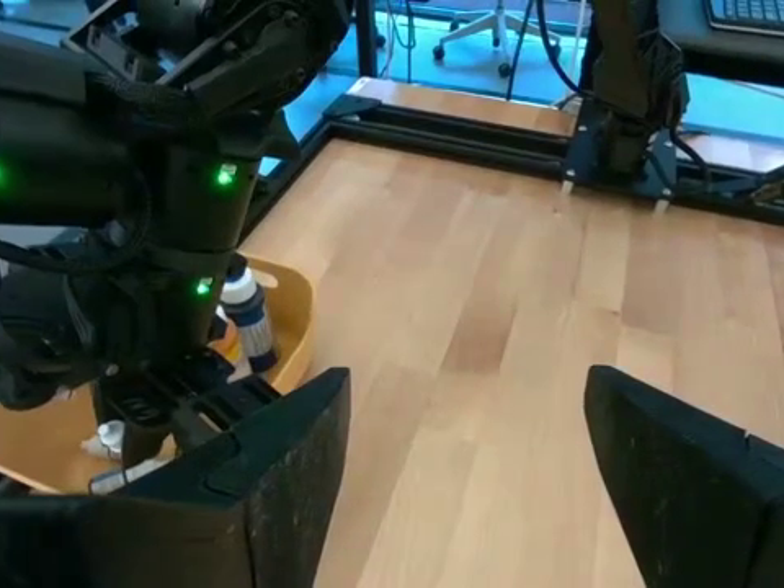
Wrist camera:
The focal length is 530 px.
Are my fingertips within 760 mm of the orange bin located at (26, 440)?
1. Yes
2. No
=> 1
